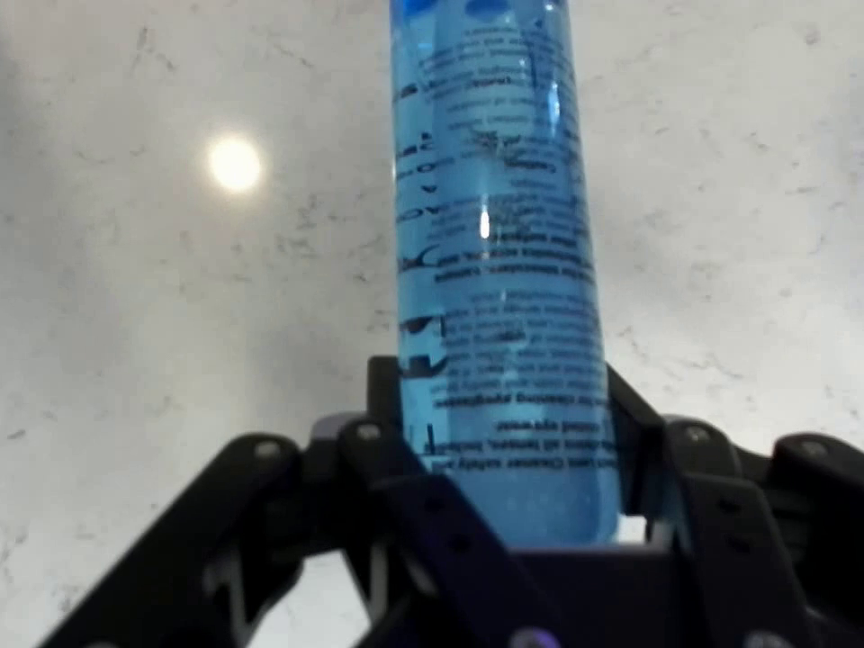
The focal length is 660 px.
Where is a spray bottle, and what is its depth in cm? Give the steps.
Position in the image: (499, 270)
Opposite edges: (397, 282), (593, 262)
Size in pixels = sqrt((593 - 397)^2 + (282 - 262)^2) = 197 px
True size ≈ 4.3 cm
Depth = focal length * true size / size in pixels = 660 * 4.3 / 197 = 14.4 cm
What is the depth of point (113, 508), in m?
0.217
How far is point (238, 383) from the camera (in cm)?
22.3
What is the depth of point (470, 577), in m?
0.080
